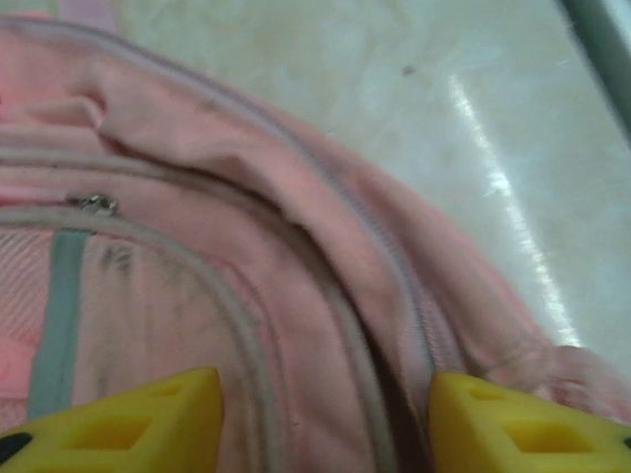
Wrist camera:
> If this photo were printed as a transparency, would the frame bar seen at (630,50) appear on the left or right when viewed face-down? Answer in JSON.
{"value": "left"}
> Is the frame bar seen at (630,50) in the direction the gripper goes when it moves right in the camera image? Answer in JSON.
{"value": "yes"}
